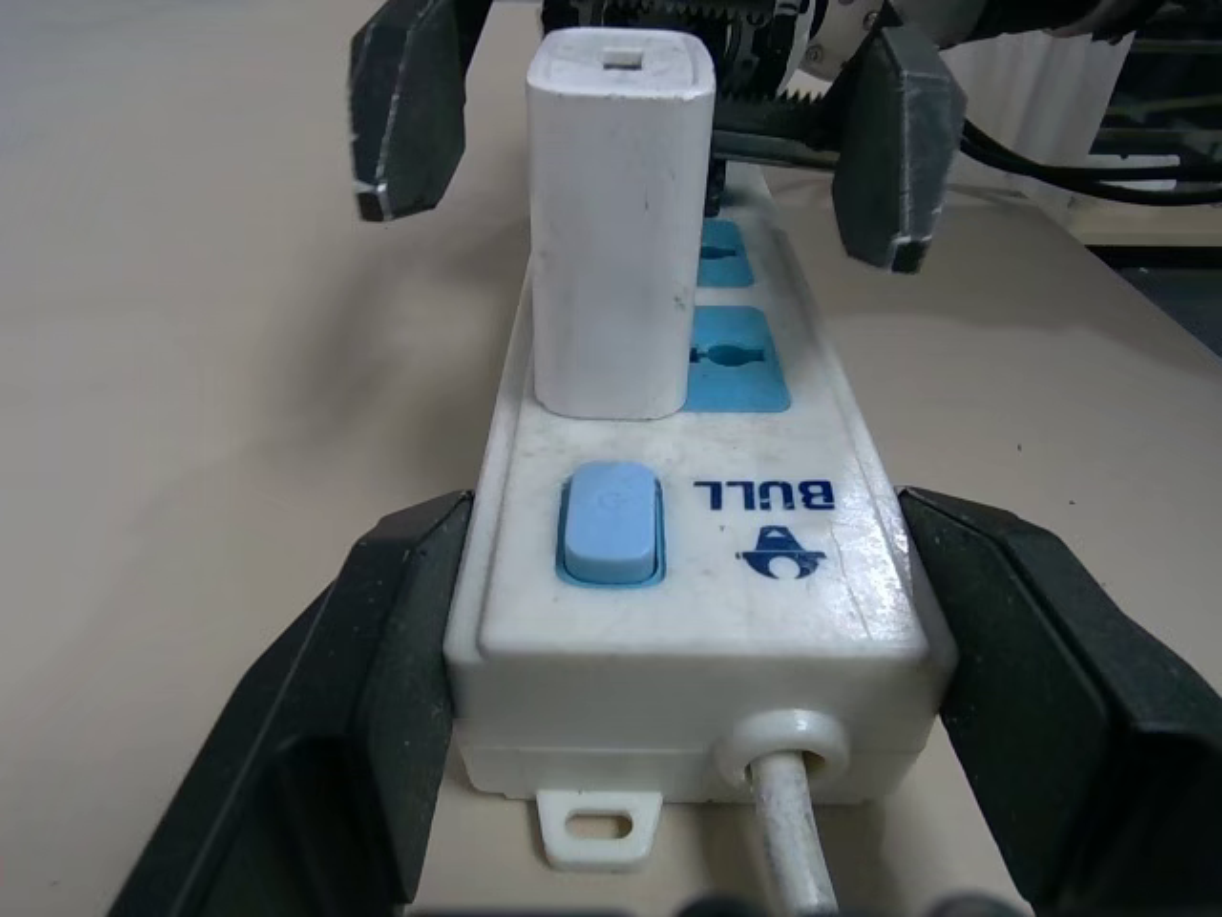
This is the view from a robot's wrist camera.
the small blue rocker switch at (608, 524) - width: 1.3cm
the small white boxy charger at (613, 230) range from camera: 9.2cm
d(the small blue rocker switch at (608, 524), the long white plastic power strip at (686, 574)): 1.1cm
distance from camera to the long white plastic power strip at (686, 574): 8.9cm
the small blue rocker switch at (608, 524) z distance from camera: 9.0cm
